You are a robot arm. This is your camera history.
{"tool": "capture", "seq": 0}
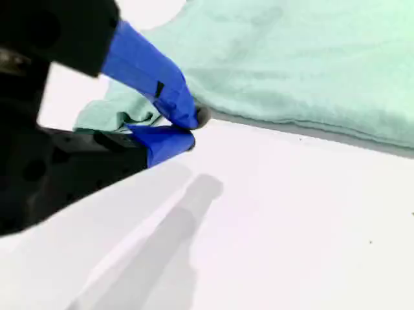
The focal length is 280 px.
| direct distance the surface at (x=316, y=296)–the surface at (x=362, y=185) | 5 centimetres |
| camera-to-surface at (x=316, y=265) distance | 9 centimetres |
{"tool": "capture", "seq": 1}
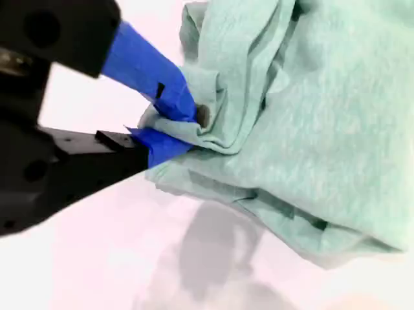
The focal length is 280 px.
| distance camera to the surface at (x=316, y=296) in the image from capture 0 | 9 centimetres |
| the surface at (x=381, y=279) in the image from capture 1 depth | 10 centimetres |
